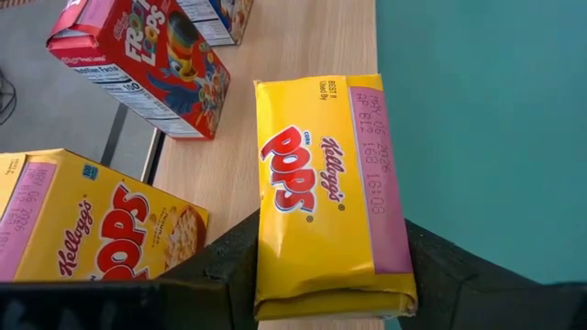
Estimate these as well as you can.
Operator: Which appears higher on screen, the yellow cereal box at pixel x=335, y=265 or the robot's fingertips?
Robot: the robot's fingertips
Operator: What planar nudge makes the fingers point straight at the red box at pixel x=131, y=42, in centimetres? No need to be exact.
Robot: left by 11 centimetres, then up by 7 centimetres
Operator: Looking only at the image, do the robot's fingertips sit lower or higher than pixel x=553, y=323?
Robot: higher
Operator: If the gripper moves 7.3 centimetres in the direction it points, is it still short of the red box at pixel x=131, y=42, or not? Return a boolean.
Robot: true
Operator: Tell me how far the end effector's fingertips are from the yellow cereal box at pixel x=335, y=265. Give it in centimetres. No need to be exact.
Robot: about 4 centimetres
